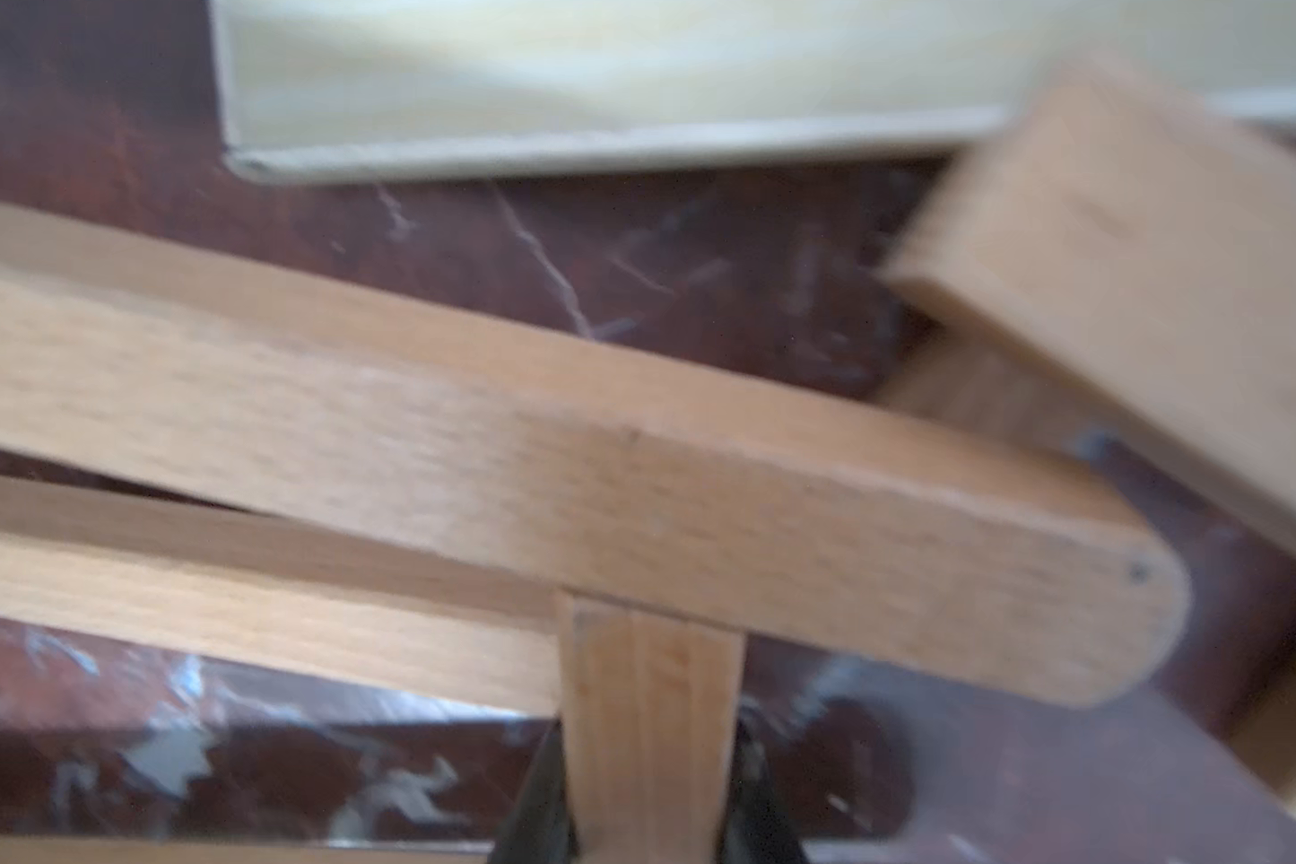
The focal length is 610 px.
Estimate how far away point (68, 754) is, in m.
0.127
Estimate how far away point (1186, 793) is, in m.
0.100
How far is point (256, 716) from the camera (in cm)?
12.0
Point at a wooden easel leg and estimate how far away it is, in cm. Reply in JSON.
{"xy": [650, 670], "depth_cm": 6.2}
